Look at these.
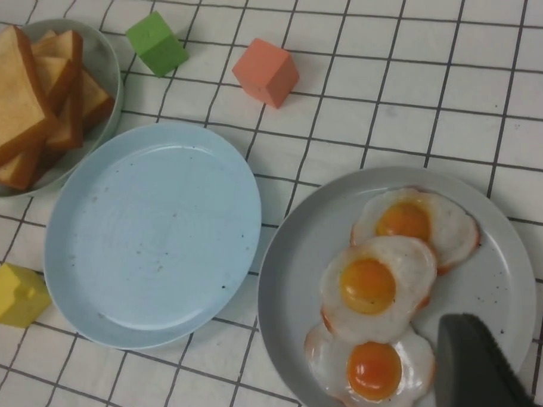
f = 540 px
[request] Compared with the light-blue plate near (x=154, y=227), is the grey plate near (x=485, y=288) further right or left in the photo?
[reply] right
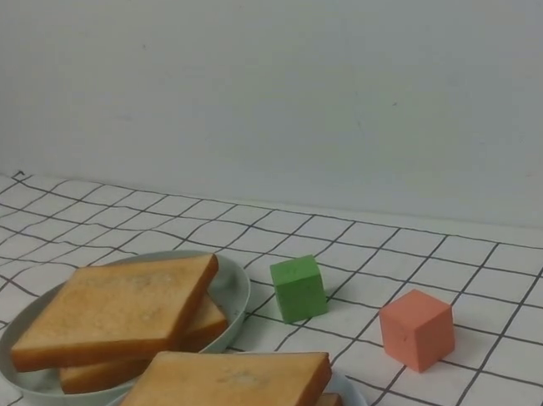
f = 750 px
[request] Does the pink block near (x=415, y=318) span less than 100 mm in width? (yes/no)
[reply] yes
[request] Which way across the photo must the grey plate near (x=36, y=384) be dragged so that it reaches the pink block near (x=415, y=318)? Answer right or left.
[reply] right
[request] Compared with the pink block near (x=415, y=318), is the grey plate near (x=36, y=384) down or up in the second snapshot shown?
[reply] down
